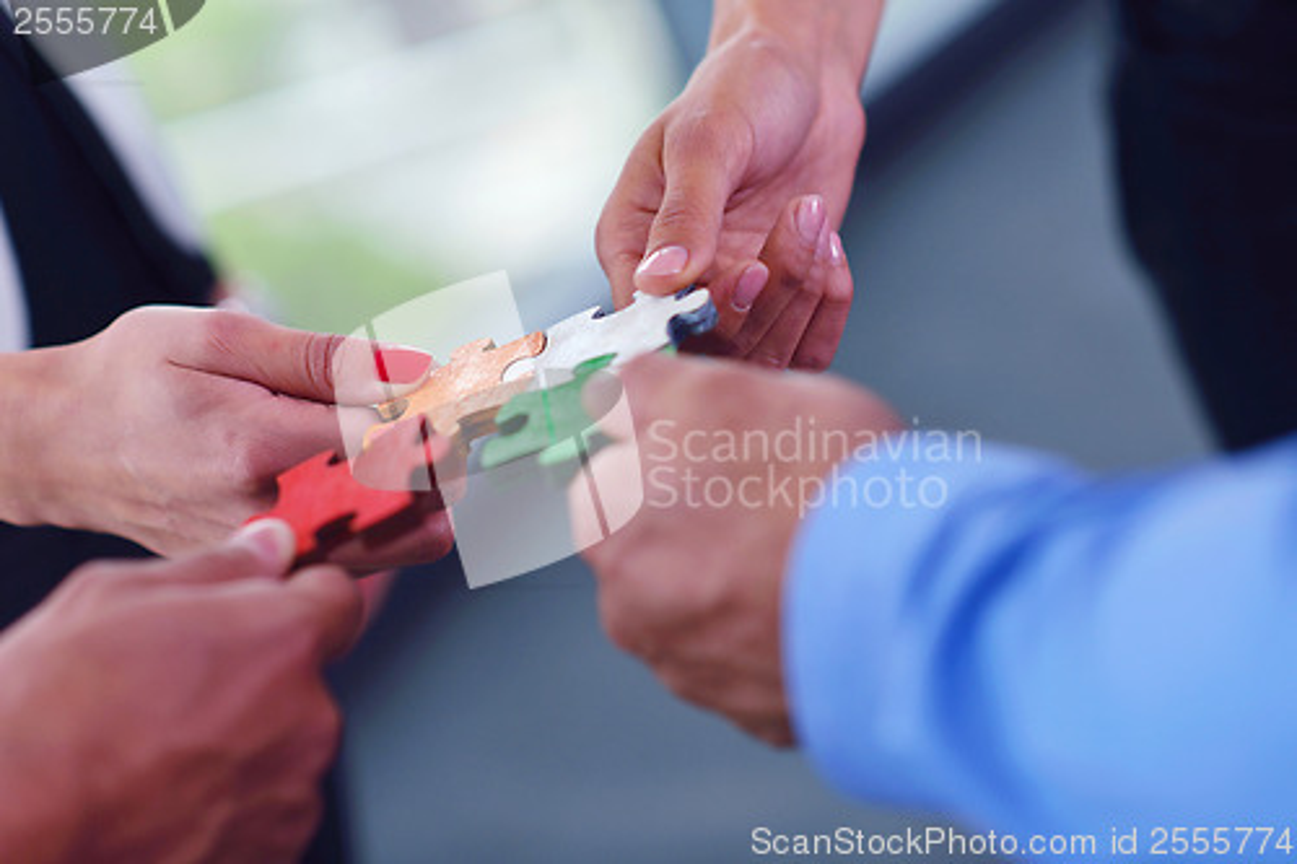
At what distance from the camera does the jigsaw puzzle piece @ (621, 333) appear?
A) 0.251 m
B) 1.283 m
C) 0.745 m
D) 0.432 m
D)

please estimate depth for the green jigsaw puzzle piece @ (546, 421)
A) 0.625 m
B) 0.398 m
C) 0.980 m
B)

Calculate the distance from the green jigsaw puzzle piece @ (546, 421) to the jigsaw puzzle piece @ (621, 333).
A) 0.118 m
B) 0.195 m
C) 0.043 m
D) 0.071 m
C)

